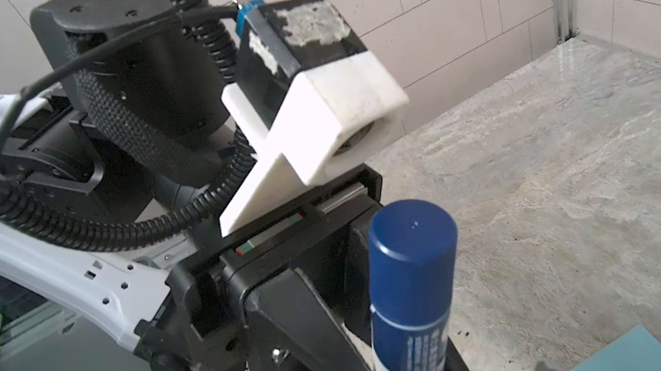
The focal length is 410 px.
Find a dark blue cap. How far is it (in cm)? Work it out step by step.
Location: (413, 305)
Endpoints: (370, 262), (454, 262)
Apparent size = 454 - 370 = 84 px
Actual size ~ 2.3 cm
Depth = focal length * actual size / apparent size = 410 * 2.3 / 84 = 11.2 cm
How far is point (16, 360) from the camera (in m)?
0.632
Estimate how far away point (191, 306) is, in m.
0.151
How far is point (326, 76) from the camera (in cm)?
11.5
